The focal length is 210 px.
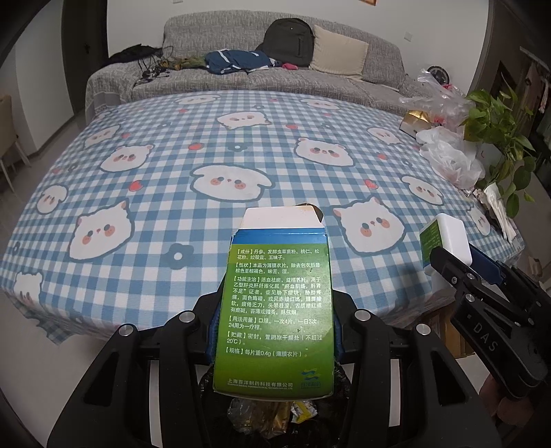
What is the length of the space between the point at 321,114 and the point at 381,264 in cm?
39.7

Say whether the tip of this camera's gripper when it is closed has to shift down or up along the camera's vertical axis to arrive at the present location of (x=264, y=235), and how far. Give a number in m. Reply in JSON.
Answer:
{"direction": "up", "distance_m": 0.030}

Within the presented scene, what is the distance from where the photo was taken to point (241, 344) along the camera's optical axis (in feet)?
0.23

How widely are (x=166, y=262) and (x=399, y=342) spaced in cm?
19.7

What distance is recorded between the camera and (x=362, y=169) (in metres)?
0.32

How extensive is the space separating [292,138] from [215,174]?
6.40 inches

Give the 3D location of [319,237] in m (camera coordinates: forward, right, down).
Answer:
(0.097, 0.021, 0.005)

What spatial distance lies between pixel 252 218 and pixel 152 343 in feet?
0.25

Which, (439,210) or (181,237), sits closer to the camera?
(181,237)

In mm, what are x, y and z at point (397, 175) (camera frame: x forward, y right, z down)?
(332, 227, -93)

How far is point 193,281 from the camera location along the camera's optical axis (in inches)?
7.04

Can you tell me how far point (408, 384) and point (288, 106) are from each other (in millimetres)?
540

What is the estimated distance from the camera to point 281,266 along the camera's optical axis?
0.297 ft

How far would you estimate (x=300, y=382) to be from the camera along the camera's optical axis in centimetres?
6.0

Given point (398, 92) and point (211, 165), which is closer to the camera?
point (211, 165)

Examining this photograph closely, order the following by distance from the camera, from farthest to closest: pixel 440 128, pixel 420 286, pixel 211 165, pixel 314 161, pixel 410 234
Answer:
pixel 440 128 → pixel 314 161 → pixel 211 165 → pixel 410 234 → pixel 420 286

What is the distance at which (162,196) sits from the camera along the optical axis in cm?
23.8

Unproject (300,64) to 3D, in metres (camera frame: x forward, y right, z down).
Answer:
(1.093, 0.174, -1.066)

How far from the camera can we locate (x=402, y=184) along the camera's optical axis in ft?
1.03

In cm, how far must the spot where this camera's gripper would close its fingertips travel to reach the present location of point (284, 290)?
4.7

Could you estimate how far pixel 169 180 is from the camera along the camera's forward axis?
0.843 feet

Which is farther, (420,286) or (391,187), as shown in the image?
(391,187)

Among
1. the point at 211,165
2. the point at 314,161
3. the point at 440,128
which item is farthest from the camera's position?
the point at 440,128

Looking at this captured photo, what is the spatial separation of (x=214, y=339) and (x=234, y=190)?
205 millimetres

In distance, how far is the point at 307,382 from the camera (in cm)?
6.0

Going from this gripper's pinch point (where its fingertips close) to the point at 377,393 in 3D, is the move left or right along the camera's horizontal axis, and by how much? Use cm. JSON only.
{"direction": "right", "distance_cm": 2.8}

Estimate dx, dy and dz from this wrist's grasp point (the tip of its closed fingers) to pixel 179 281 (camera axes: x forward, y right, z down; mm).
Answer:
(46, -86, 16)
